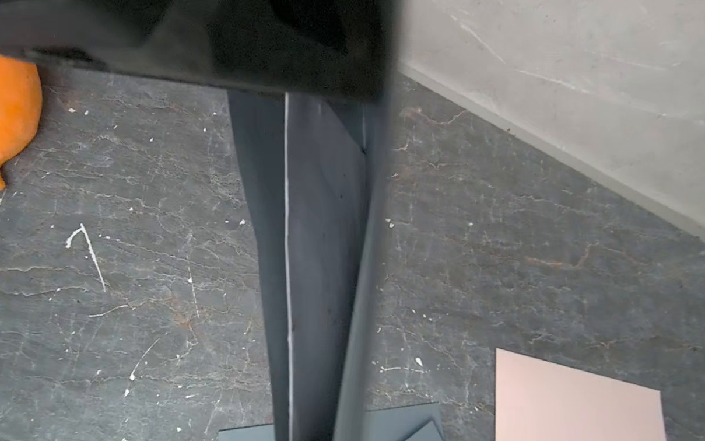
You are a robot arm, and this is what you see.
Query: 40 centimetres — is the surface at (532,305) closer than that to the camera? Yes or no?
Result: No.
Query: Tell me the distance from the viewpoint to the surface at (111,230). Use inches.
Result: Approximately 14.8 inches.
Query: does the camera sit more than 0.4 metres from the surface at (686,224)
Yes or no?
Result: Yes.
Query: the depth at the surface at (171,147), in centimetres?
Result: Approximately 42.3 centimetres.
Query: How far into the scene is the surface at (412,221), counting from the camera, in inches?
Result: Approximately 18.6 inches.
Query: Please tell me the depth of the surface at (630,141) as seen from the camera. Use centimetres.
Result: Approximately 56.2 centimetres.
